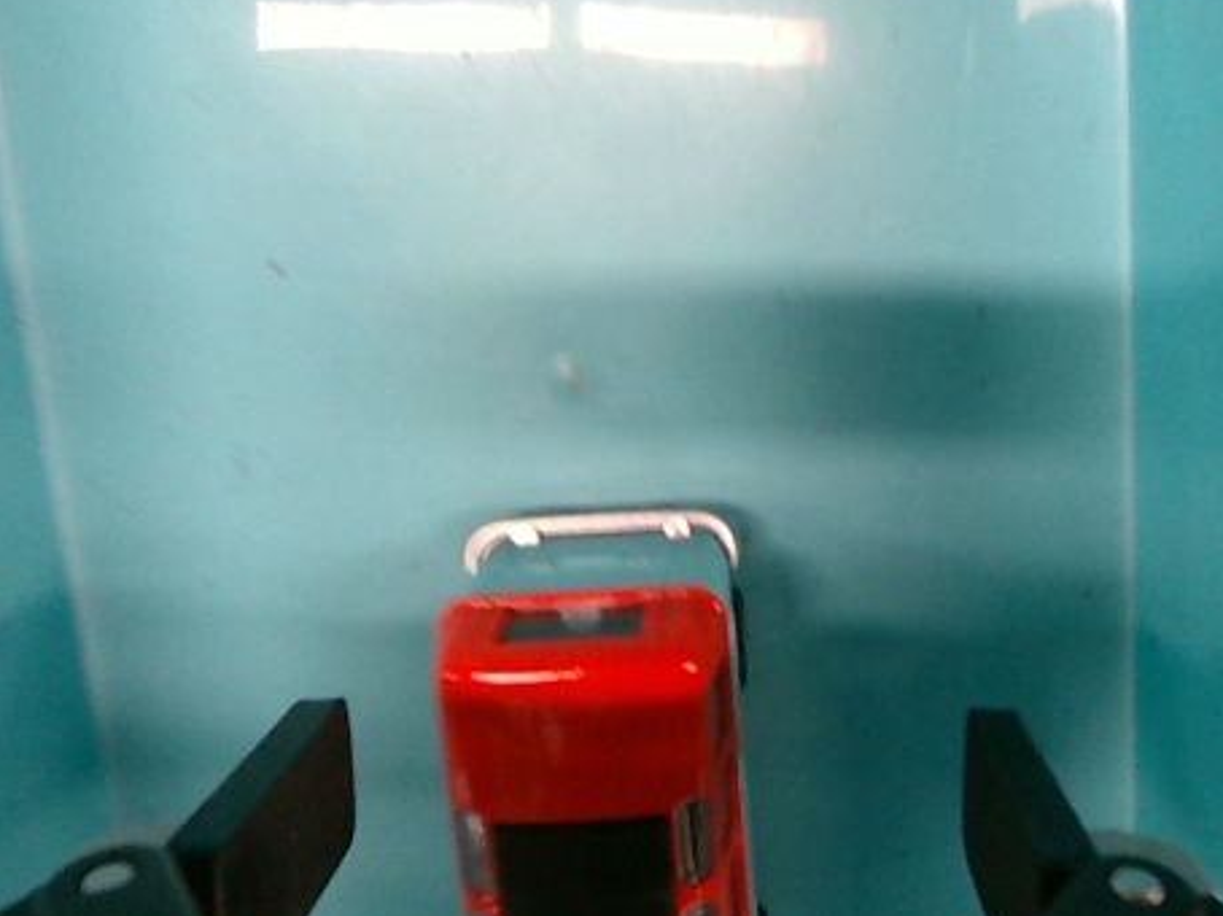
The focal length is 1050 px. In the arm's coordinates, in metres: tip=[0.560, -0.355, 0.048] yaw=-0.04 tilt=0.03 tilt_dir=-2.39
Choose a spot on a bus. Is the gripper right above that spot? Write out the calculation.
Bus: pixel (588, 782)
Where the gripper would land: (668, 733)
Offset right in the picture ≈ -0.011 m
Offset up in the picture ≈ -0.001 m
Picture right, in the arm's axes = (cos(yaw), sin(yaw)) = (cos(-0.04), sin(-0.04)) = (0.999, -0.040)
Picture up, in the arm's axes = (-sin(yaw), cos(yaw)) = (0.040, 0.999)
Move = offset right × picture right + offset up × picture up = -0.011 × (0.999, -0.040) + (-0.001) × (0.040, 0.999) = (-0.011, -0.001) m
Goal = tip + move = (0.560, -0.355) + (-0.011, -0.001) = (0.549, -0.356) m
Length of the move = √((-0.011)² + (-0.001)²) = 0.011 m
Lined up (within 0.02 m)? 0.011 < 0.02, so yes
